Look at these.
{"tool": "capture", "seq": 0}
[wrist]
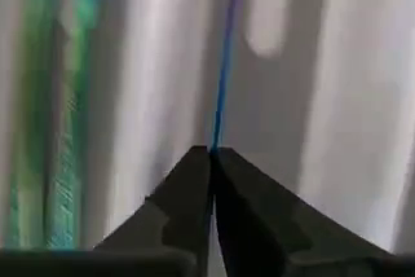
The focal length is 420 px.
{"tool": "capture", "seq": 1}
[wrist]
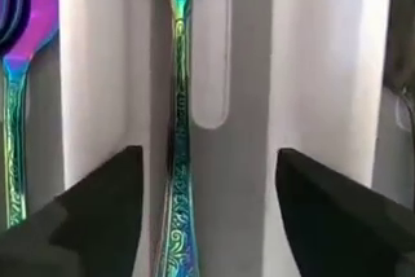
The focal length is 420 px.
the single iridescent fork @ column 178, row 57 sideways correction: 1 cm to the left
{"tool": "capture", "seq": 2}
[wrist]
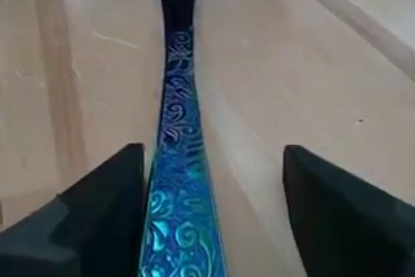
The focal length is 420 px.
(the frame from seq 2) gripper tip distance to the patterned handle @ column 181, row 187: 2 cm
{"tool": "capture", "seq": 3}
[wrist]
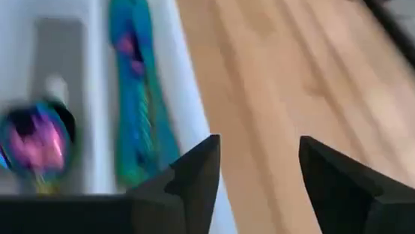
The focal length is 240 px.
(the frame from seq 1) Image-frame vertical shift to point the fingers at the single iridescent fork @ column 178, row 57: up
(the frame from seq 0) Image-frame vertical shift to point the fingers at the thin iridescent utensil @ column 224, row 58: up
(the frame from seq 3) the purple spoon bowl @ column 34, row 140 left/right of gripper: left
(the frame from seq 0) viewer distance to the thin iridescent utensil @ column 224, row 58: 12 cm
